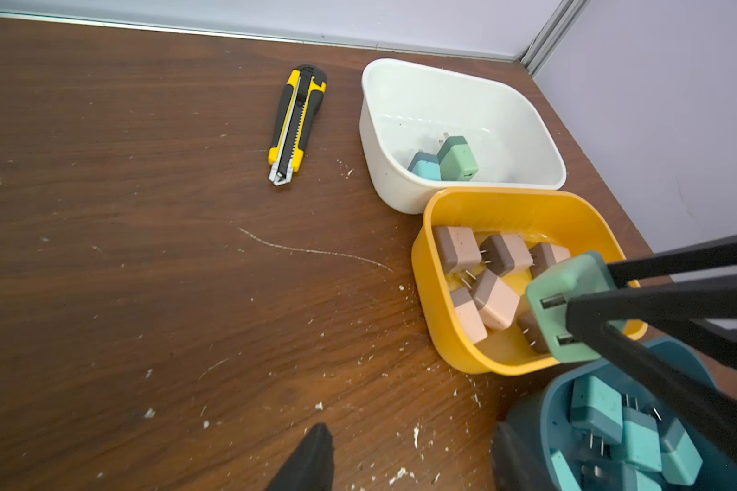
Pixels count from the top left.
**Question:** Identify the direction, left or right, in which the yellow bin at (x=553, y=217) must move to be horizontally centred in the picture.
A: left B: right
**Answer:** A

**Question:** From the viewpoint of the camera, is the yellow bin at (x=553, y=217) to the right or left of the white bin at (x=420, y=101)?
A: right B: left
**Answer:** A

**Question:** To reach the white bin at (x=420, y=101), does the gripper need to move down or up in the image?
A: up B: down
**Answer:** A

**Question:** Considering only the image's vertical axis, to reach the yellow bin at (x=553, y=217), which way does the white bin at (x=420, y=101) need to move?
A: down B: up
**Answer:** A

